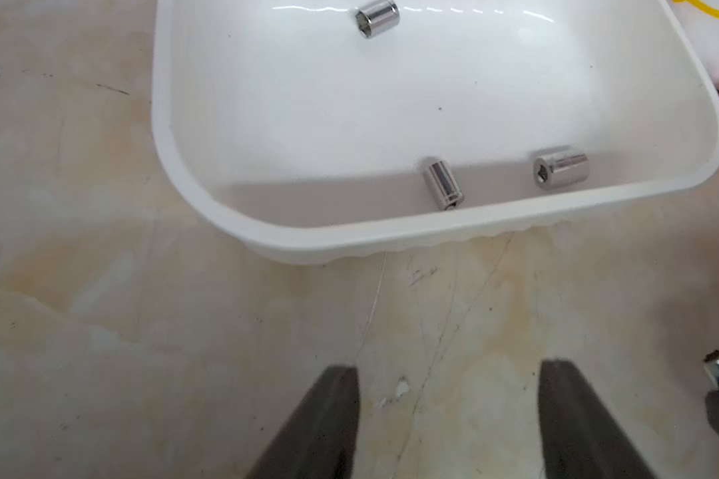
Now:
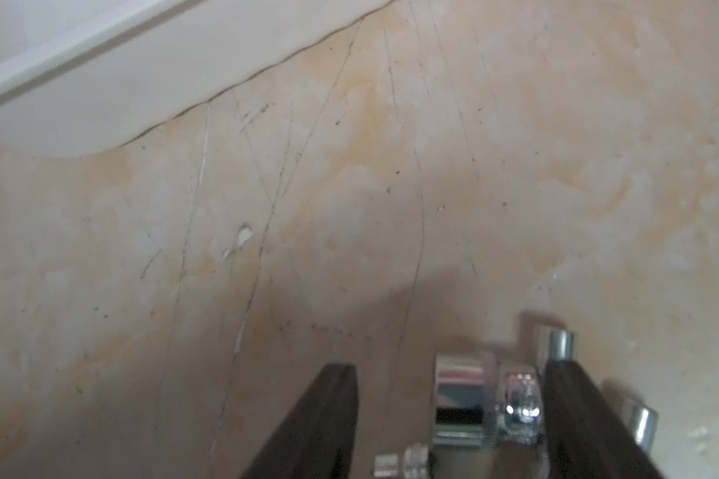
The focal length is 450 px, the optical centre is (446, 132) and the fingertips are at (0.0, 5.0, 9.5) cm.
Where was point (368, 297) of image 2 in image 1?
out of view
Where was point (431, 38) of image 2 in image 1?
[568, 262]
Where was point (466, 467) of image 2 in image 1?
out of view
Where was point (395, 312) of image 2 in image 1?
out of view
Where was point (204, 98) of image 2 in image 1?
[393, 250]
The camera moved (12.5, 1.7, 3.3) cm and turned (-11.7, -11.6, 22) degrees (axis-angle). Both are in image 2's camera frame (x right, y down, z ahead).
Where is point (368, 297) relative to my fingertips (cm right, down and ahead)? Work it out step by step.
In image 1: out of view, so can't triangulate
Depth by eye ~ 15.4 cm
Right of the camera ~ -2.6 cm
Down from the camera ~ 5.3 cm
Offset = (right, down, depth) - fingertips = (-2.6, 5.3, 15.4) - (0.0, 5.0, 9.5) = (-2.6, 0.3, 5.9) cm
Between the fingers? no
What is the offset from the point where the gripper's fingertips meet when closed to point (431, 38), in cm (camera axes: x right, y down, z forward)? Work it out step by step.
In image 1: (568, 262)
Lens distortion: small
With the camera's turn undone = (568, 262) rotated by (11.7, 11.6, -22) degrees = (692, 100)
Disparity in x = 692 - 431 = 261 px
Pixels from centre = 692 - 446 = 246 px
Depth = (focal length * move right - pixels from centre * move ahead) / disparity = (450 * 12.5 - 246 * 3.3) / 261 = (5625 - 811.8) / 261 = 4813.2 / 261 = 18.4 cm
Right of the camera ~ -0.6 cm
Down from the camera ~ -3.6 cm
Offset = (right, down, depth) - fingertips = (-0.6, -3.6, 18.4) - (0.0, 5.0, 9.5) = (-0.6, -8.6, 8.9) cm
Between the fingers? no
